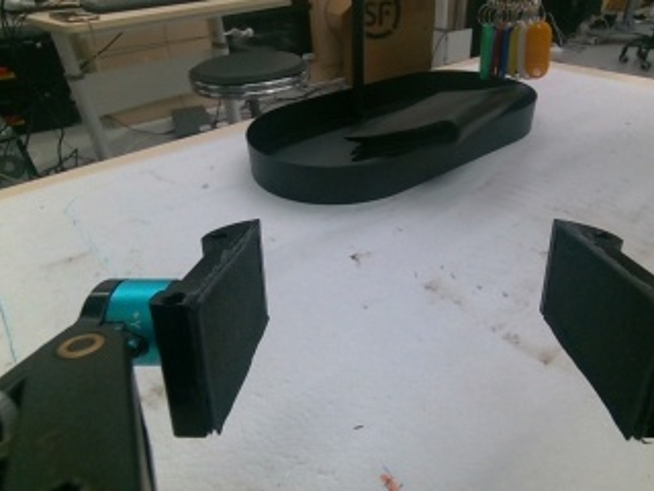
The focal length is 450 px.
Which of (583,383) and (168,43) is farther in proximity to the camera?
(168,43)

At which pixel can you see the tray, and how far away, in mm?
(342, 174), 307 mm

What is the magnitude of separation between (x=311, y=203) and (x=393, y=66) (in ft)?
8.233

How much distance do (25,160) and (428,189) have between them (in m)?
1.534

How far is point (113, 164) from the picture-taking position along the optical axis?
0.416 m

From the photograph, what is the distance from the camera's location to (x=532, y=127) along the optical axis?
0.417 m

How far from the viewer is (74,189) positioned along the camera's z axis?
377 mm

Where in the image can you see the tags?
[514, 48]

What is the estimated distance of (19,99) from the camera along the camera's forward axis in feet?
7.507

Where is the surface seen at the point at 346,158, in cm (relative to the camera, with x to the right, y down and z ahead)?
(1.8, -7.5, 38.5)

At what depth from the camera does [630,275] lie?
7.4 centimetres

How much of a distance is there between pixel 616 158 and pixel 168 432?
0.381 metres

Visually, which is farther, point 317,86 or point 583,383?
point 317,86

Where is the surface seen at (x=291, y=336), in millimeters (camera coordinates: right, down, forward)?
(-17, 45, 221)

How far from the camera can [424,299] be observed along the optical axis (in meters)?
0.234

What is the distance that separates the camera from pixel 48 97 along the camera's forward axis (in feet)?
7.521

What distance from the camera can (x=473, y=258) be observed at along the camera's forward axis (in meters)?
0.258

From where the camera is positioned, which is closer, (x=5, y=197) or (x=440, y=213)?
(x=440, y=213)

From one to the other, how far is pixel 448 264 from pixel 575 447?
0.118 m
